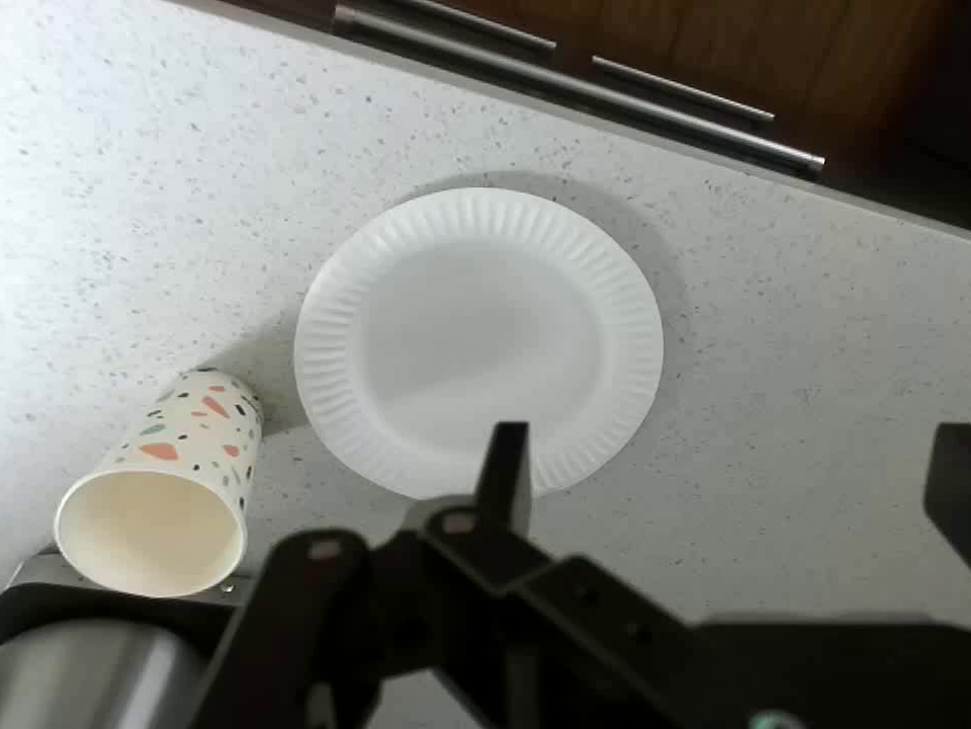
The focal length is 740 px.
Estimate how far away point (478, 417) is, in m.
0.493
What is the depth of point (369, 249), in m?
0.414
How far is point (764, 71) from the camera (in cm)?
121.7
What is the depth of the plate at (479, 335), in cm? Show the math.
Real size ≈ 22.3 cm
Edges: (293, 347), (663, 337)
Size in pixels = √((663 − 293)² + (347 − 337)²) = 370 px
Depth = focal length × real size / size in pixels = 740 × 22.3 / 370 = 44.6 cm
